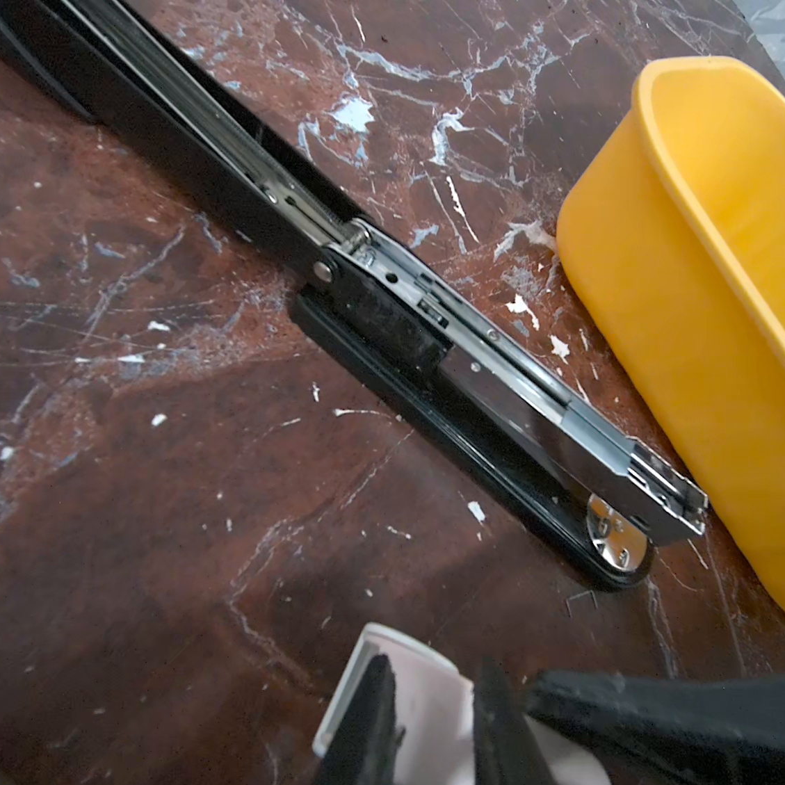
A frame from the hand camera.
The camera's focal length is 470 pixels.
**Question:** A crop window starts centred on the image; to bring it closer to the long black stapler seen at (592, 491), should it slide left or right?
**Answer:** Right

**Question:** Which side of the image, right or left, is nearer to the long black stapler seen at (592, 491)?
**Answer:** Right

